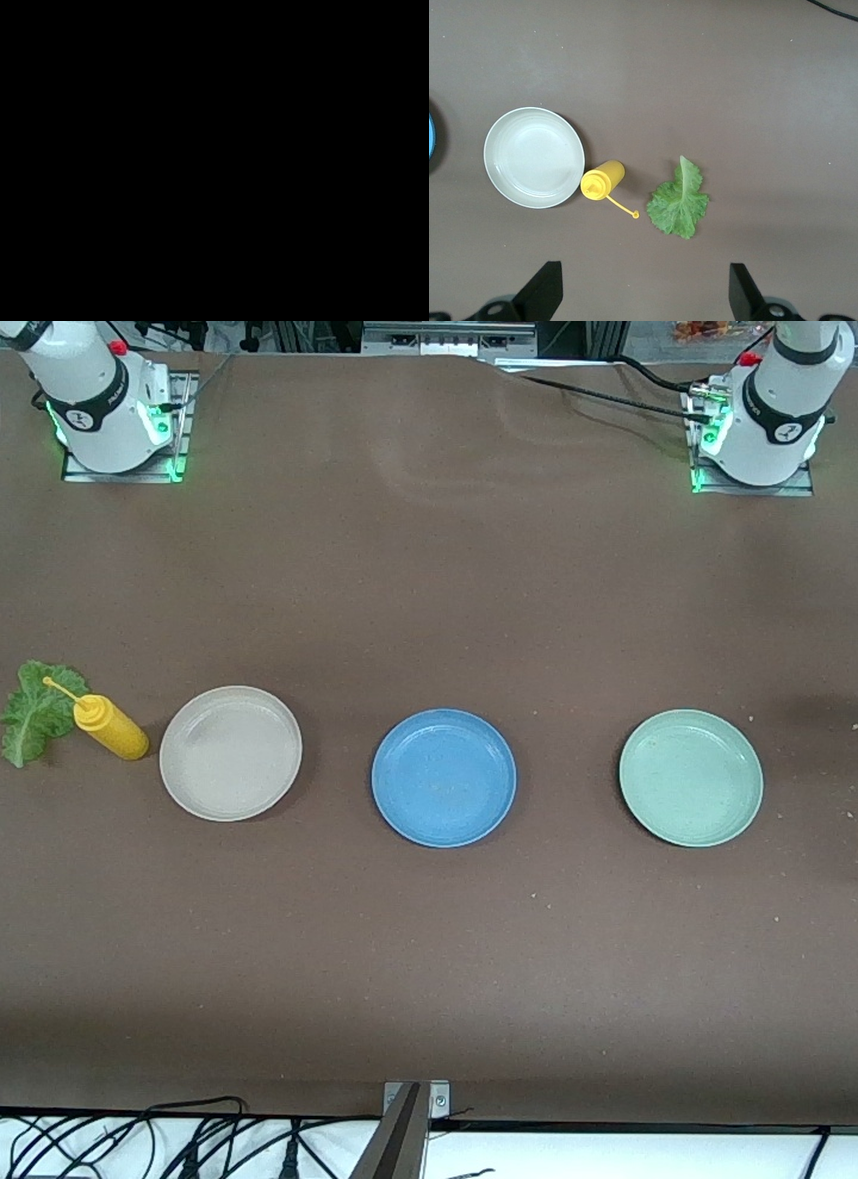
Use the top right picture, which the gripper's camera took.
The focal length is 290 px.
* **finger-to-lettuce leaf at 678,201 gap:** 16 inches.
